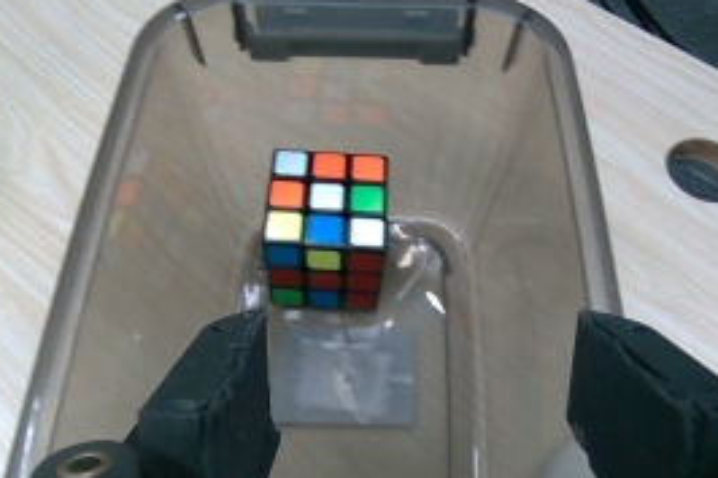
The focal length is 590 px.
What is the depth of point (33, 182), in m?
0.352
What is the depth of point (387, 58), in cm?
25.3
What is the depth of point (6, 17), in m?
0.416
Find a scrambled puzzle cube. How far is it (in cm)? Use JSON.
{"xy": [325, 228], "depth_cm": 26.2}
